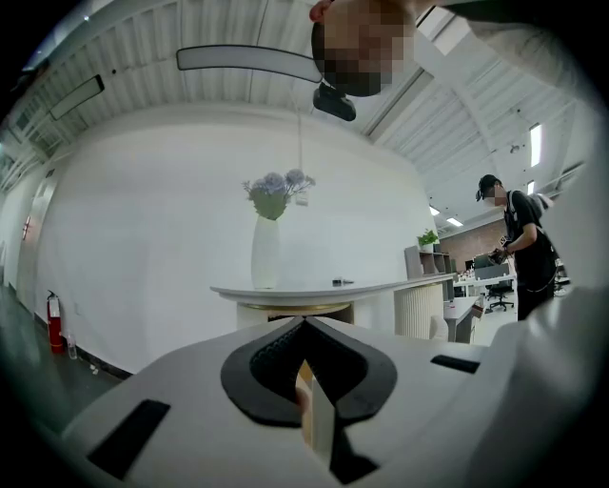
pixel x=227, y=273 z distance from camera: 737 mm
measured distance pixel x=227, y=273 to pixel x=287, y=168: 866 mm
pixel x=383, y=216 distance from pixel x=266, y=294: 1318 mm
